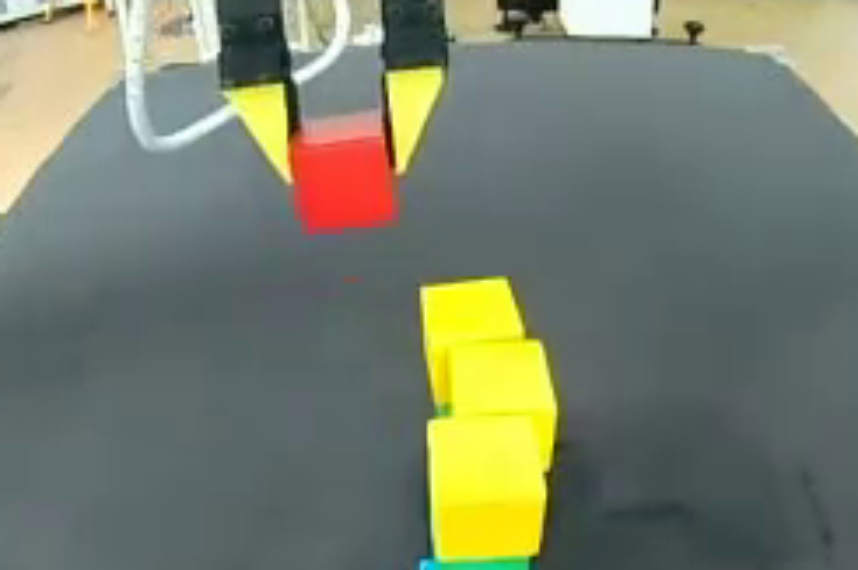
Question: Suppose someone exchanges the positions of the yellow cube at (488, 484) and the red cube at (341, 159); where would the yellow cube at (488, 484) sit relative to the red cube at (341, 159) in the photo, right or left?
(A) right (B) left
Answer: (B) left

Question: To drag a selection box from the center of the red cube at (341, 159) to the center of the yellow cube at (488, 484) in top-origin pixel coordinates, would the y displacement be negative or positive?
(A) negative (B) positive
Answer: (B) positive

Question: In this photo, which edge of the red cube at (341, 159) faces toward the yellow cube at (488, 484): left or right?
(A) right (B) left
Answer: (A) right

